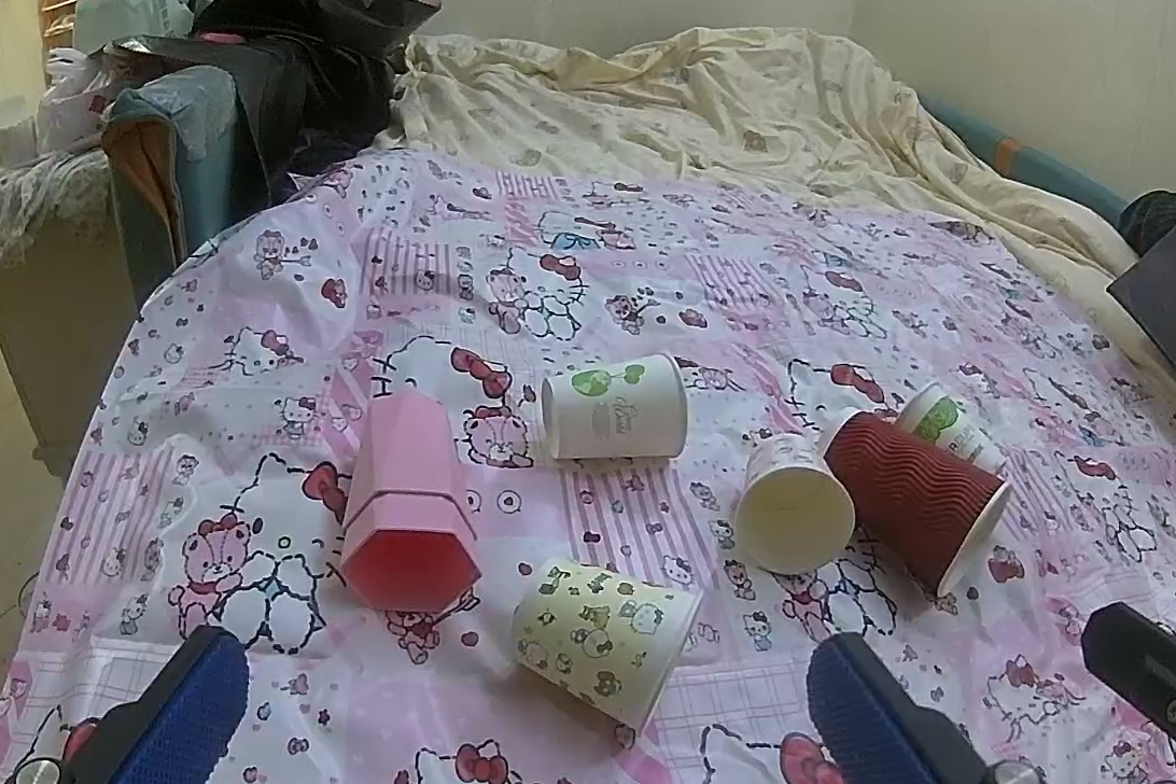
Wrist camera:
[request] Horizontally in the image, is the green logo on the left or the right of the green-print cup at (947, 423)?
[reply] left
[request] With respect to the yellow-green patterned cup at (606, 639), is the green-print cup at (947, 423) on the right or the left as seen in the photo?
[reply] right
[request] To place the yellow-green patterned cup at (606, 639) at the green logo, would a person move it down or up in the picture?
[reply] up
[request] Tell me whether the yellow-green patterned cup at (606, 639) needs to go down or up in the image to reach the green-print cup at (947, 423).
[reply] up
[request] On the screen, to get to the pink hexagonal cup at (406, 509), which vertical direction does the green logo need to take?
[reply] down
